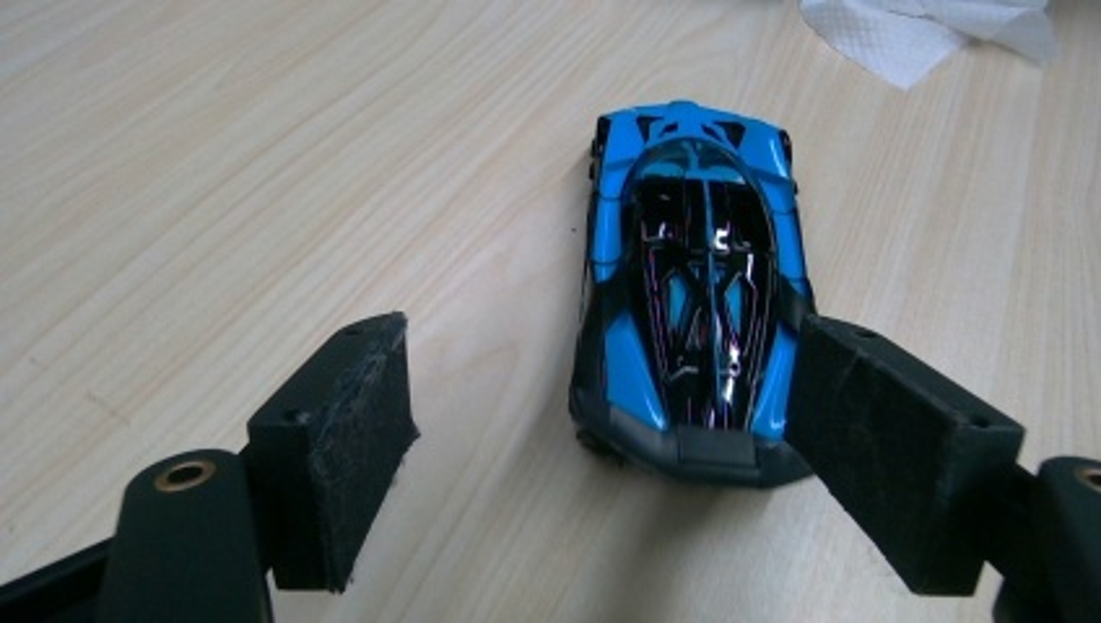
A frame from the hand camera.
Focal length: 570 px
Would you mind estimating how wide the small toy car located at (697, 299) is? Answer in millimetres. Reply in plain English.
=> Edge to edge, the small toy car located at (697, 299) spans 62 mm.
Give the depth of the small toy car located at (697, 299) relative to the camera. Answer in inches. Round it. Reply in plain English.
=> Along the camera's viewing axis, the small toy car located at (697, 299) is 6 in out.
